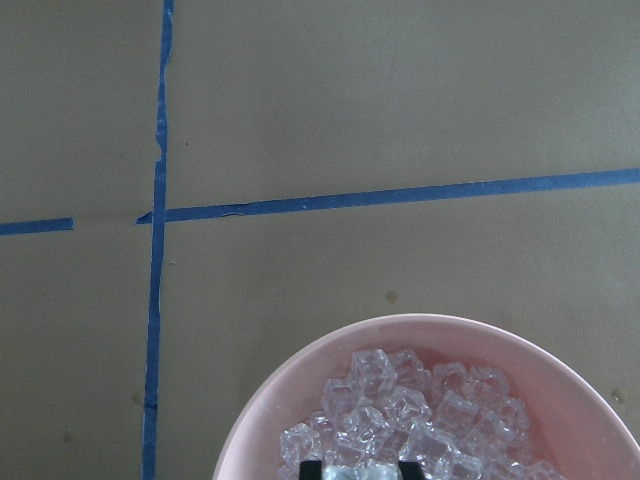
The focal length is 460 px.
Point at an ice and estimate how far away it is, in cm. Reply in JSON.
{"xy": [456, 412], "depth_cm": 26.2}
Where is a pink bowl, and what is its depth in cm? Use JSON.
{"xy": [581, 434], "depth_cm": 22.5}
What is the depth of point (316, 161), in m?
0.351
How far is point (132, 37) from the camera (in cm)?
39.8
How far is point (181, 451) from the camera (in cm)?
31.9
